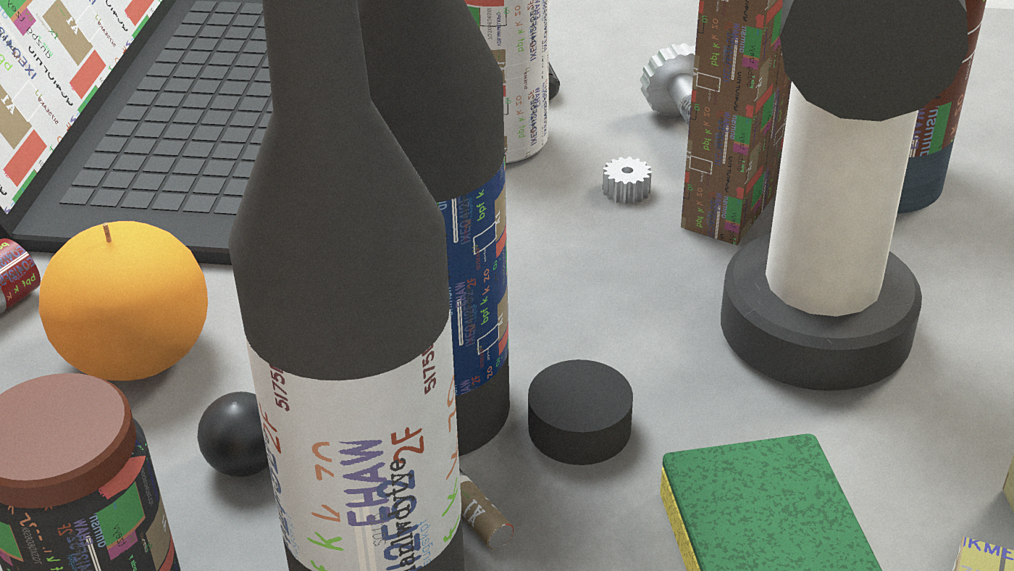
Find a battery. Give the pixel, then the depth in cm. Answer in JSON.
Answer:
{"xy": [483, 515], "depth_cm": 58.6}

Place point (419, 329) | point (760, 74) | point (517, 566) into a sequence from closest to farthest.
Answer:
point (419, 329) < point (517, 566) < point (760, 74)

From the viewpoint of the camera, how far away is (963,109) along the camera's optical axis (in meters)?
0.87

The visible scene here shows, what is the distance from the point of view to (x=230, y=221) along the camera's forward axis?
0.77 metres

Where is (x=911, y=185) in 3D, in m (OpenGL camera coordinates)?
(0.237, 0.058, -0.770)

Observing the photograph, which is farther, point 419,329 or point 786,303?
point 786,303

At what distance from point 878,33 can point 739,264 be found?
0.17 metres

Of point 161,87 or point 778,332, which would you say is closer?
point 778,332

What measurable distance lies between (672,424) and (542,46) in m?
0.26

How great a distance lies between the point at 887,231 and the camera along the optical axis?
63.5 cm

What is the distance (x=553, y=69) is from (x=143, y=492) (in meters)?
0.50

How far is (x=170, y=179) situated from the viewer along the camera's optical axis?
2.625 ft

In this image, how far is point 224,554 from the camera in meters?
0.59

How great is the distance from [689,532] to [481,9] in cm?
34.1

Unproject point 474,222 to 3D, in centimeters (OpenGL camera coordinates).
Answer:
(-1.4, 2.6, -55.5)

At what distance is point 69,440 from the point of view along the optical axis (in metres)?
0.50

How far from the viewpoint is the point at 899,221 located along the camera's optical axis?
776mm

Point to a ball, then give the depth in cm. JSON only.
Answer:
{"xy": [233, 435], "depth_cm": 60.0}

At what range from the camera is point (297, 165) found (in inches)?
16.65
